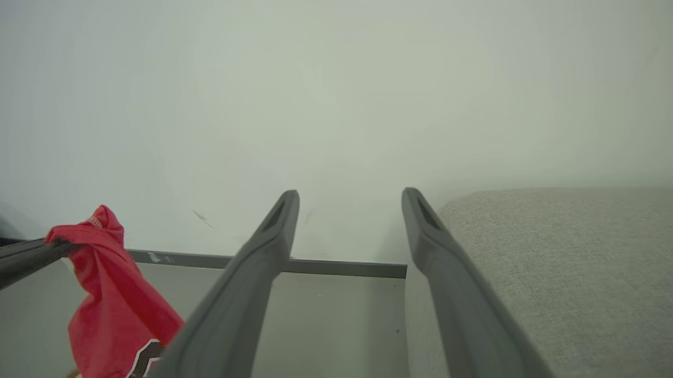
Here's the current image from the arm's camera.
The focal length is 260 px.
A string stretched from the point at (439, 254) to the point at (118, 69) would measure 57.5 centimeters.
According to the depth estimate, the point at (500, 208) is 29.0 centimeters from the camera.
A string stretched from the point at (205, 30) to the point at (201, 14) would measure 2.0 centimeters.
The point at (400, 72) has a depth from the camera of 36.5 centimeters.
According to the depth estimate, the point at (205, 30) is 37.0 centimeters from the camera.
